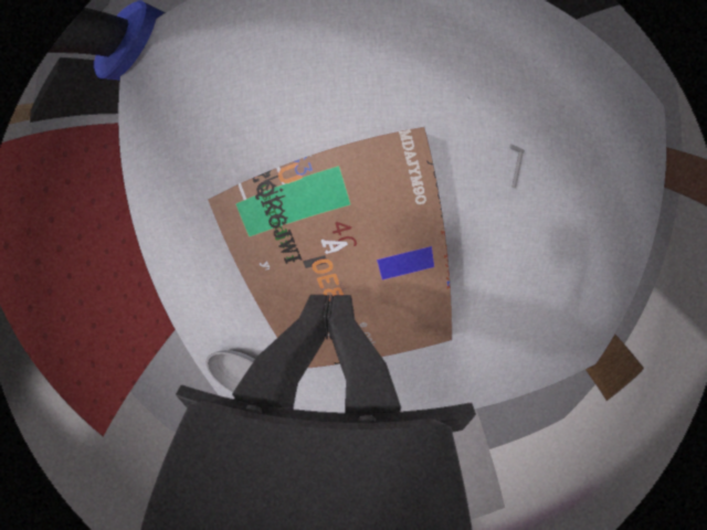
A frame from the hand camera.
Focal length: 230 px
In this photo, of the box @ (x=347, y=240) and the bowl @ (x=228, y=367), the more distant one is the bowl.
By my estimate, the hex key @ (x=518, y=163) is 13.2 cm from the camera.
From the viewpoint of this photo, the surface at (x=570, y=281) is 18.1 cm away.
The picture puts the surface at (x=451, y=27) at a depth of 9.1 cm.
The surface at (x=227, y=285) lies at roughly 18.8 cm from the camera.
